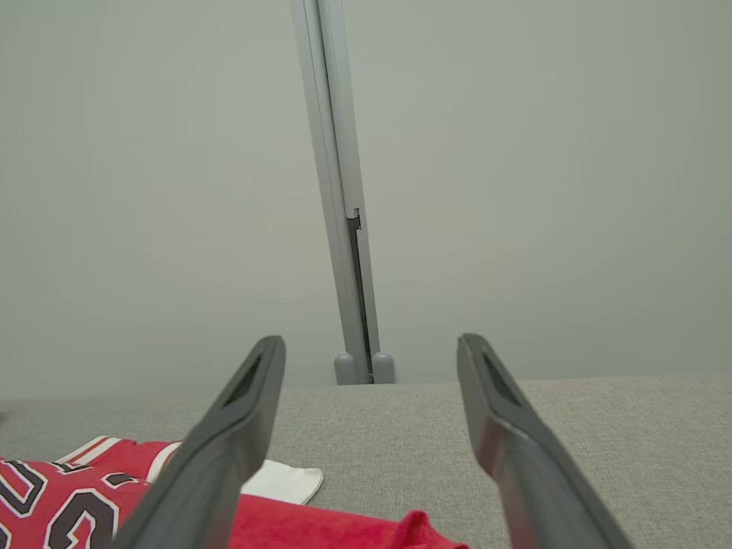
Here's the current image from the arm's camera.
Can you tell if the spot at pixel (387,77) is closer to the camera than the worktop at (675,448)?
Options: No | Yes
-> No
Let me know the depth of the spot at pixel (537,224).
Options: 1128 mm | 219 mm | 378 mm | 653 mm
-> 653 mm
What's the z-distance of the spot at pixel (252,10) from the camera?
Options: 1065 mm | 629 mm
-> 629 mm
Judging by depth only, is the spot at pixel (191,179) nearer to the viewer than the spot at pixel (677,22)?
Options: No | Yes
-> No
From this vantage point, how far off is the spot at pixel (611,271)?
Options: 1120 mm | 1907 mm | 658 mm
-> 658 mm
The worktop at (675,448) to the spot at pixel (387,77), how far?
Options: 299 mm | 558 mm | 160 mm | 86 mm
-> 558 mm
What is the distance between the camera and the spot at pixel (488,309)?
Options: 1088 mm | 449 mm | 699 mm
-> 699 mm
